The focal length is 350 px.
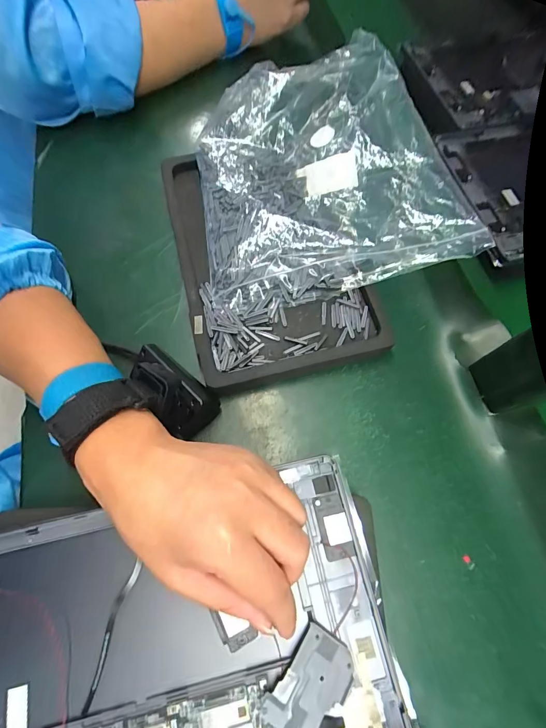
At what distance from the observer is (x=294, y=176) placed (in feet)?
1.118

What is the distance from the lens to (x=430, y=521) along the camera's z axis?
247 millimetres

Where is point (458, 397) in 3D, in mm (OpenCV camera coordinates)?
(148, 27, 277)

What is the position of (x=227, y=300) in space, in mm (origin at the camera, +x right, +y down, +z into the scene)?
(-38, -53, 291)

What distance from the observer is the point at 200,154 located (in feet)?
1.111

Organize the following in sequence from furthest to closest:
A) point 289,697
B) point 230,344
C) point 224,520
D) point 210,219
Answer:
point 210,219, point 230,344, point 289,697, point 224,520

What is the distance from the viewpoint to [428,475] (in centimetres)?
25.9

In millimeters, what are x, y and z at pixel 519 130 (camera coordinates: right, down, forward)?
(268, -254, 376)

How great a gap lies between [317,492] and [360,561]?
0.154 feet

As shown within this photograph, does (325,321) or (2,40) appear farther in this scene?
(2,40)

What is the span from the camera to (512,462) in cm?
25.8

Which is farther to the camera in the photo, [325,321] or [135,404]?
[325,321]

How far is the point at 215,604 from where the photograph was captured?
0.180 meters

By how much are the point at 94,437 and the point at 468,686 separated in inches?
10.77

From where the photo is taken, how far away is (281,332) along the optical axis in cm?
28.5

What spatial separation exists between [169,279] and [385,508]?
10.59 inches

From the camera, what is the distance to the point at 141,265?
0.334 meters

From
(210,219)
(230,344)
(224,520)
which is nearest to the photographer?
(224,520)

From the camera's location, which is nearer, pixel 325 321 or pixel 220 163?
pixel 325 321

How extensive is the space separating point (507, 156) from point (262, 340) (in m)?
0.332

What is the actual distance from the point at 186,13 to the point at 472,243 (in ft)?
1.308

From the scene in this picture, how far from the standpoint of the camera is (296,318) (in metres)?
0.290

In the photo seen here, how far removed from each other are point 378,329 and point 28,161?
1.741 feet
